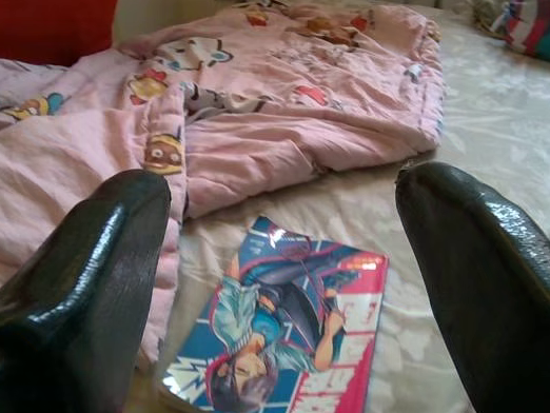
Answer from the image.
| camera-to-comic book located at 289,335 distance (millimeters) | 365 |
| the point at 360,399 or the point at 260,26 in front | point at 360,399 |
| viewer distance to the point at 86,118 (millimeters) | 517 |
| nearer of the point at 290,197 and the point at 506,52 | point at 290,197 |
| the point at 296,156 depth value (millimeters) | 525 |
| the point at 415,83 distance to camera (millimeters) | 807 |
| the point at 86,118 to the comic book located at 289,335 straight line (millimeters) | 363 |
